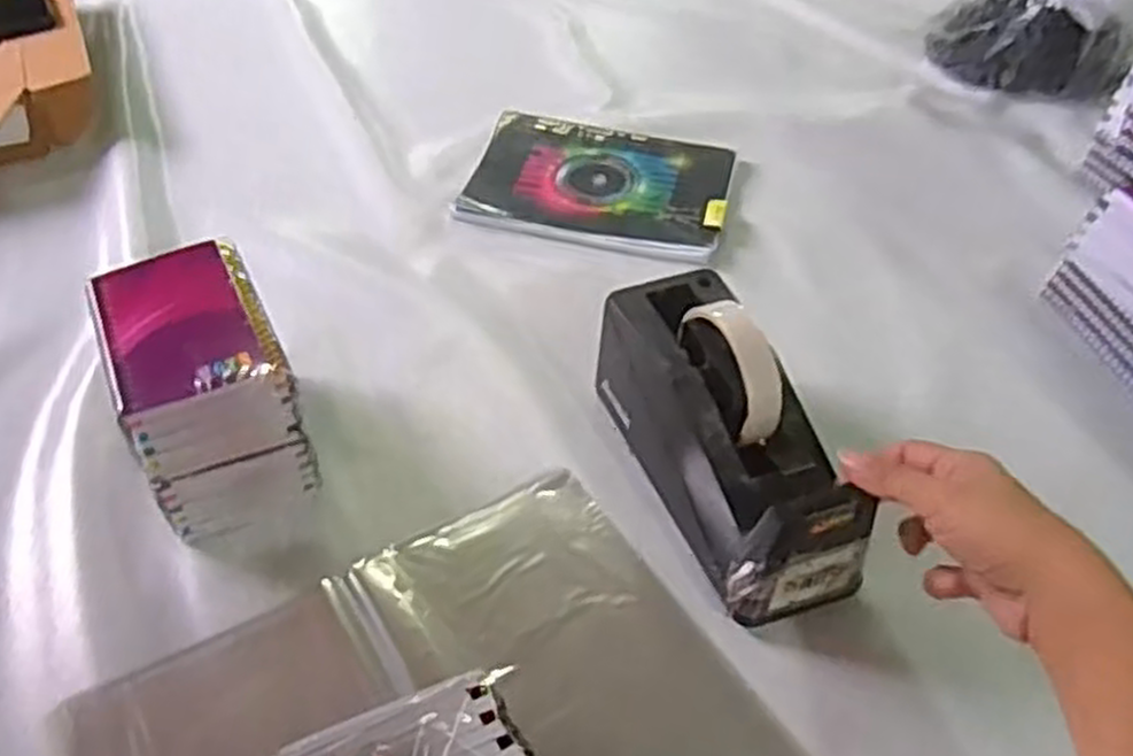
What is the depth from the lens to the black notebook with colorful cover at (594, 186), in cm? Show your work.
Edges: (476, 164), (728, 207)
Actual size across the line of sight ≈ 22.5 cm
Size in the image = √((728 - 476)² + (207 - 164)²) = 256 px
Focal length ≈ 900 px
Distance from the camera = focal length · actual size / size in the image = 900 · 22.5 / 256 = 79.1 cm
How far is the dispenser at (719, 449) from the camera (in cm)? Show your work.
Edges: (636, 284), (830, 605)
Actual size across the line of sight ≈ 21.9 cm
Size in the image = √((830 - 636)² + (605 - 284)²) = 375 px
Distance from the camera = focal length · actual size / size in the image = 900 · 21.9 / 375 = 52.6 cm
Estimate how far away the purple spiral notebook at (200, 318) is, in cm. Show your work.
Edges: (102, 351), (259, 298)
Actual size across the line of sight ≈ 9.9 cm
Size in the image = √((259 - 102)² + (351 - 298)²) = 166 px
Distance from the camera = focal length · actual size / size in the image = 900 · 9.9 / 166 = 53.7 cm
